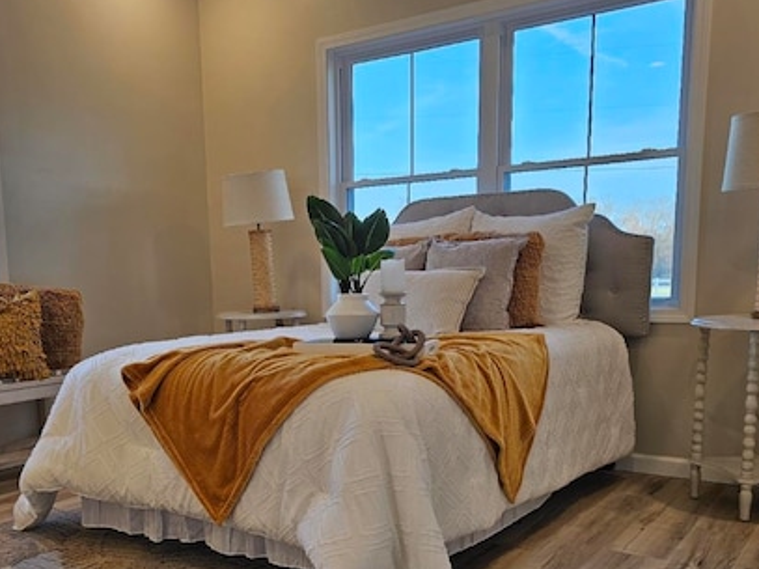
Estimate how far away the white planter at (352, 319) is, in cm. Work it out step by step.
Edge pixels: (325, 316), (378, 316)
Actual size ~ 17.6 cm
Size in pixels = 378 - 325 = 53 px
Focal length ~ 750 px
Depth = focal length * actual size / size in pixels = 750 * 17.6 / 53 = 249.1 cm
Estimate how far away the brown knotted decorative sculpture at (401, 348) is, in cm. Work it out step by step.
Edge pixels: (373, 346), (438, 346)
Actual size ~ 19.4 cm
Size in pixels = 438 - 373 = 65 px
Depth = focal length * actual size / size in pixels = 750 * 19.4 / 65 = 223.8 cm
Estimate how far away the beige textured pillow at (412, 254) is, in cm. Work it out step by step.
Edge pixels: (388, 248), (429, 248)
Actual size ~ 19.0 cm
Size in pixels = 429 - 388 = 41 px
Depth = focal length * actual size / size in pixels = 750 * 19.0 / 41 = 347.6 cm
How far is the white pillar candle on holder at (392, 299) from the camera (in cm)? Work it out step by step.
Edge pixels: (392, 257), (391, 338)
Actual size ~ 25.6 cm
Size in pixels = sqrt((392 - 391)**2 + (338 - 257)**2) = 81 px
Depth = focal length * actual size / size in pixels = 750 * 25.6 / 81 = 237.0 cm
